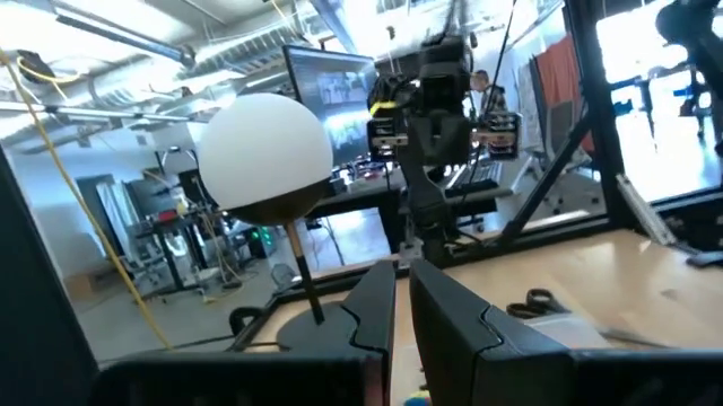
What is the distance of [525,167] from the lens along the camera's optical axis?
128.6cm

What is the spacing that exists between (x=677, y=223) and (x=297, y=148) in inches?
28.32

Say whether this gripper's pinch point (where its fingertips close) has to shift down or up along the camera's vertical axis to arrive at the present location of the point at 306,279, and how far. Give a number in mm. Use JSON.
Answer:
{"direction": "down", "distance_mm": 100}

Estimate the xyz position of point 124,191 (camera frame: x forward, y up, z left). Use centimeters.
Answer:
(491.6, 21.4, 324.6)

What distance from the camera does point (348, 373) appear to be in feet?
0.116

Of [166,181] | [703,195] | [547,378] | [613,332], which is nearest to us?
[547,378]

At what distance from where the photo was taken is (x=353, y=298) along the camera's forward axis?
79 millimetres

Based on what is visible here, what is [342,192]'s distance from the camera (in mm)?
1372

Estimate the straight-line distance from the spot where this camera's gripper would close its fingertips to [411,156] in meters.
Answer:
0.351

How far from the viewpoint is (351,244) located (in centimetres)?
358.5

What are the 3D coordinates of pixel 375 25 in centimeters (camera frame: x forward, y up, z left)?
(480.3, 239.8, -14.7)

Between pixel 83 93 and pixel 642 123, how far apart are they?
22.122 ft

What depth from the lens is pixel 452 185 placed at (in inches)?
44.68

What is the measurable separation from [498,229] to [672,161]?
3.534m

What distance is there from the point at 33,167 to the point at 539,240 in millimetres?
5525

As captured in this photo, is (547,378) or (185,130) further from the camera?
(185,130)

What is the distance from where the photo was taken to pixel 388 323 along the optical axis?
6.9 cm

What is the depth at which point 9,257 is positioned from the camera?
1881mm

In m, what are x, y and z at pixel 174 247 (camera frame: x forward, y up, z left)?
(4.885, -0.546, 2.548)

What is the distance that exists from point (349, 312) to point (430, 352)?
1.03 inches

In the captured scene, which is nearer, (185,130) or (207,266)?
(207,266)

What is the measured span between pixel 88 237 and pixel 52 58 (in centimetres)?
219.6

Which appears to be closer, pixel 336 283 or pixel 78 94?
pixel 336 283

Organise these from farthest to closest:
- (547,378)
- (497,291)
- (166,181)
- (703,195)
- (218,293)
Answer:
1. (166,181)
2. (218,293)
3. (703,195)
4. (497,291)
5. (547,378)

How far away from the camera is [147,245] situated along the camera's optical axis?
4.872 m

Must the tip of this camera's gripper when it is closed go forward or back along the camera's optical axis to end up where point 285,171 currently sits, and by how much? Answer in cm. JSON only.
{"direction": "forward", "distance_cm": 39.2}

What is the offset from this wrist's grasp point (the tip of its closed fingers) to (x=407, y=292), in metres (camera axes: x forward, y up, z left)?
(0.588, -0.144, -0.071)
